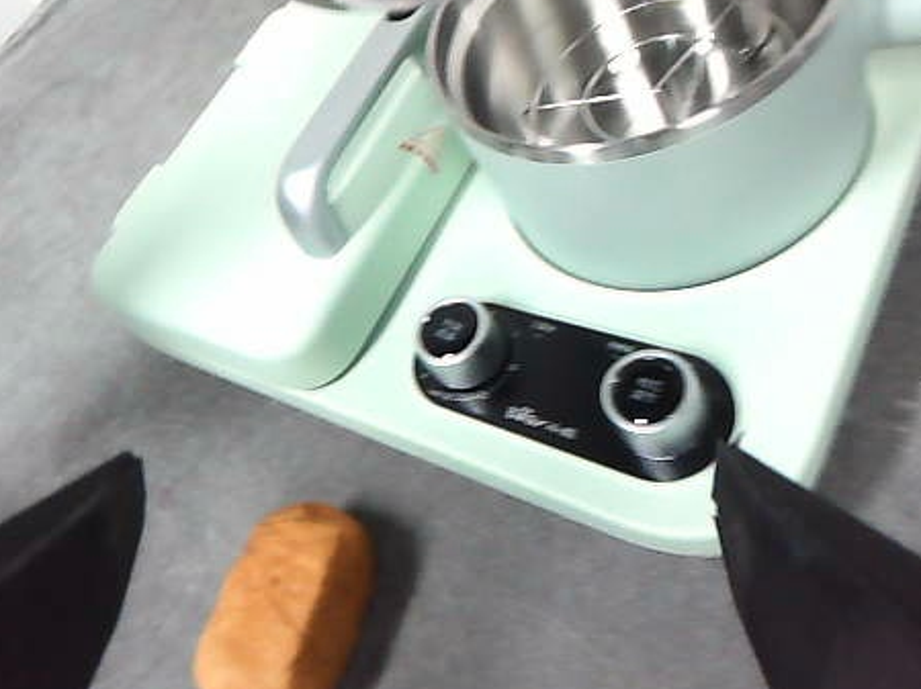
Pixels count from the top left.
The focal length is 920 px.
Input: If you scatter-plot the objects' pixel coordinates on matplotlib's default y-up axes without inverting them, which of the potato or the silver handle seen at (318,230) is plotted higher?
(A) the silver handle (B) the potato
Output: (B) the potato
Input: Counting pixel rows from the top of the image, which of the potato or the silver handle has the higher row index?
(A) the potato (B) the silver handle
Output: (A) the potato
